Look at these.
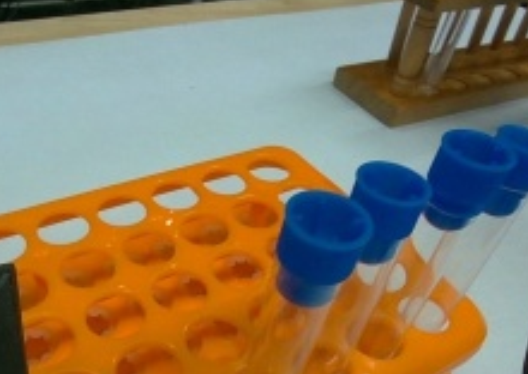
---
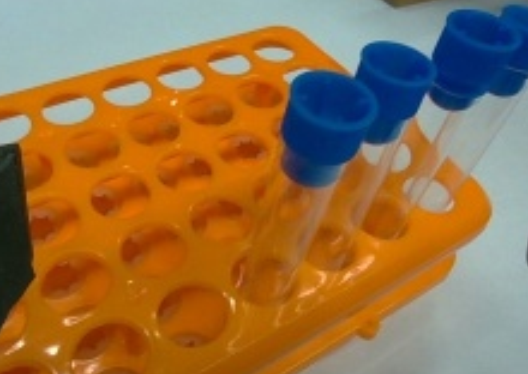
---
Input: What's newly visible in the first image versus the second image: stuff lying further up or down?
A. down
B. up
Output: B
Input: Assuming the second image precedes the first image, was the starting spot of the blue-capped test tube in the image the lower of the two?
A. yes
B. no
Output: B
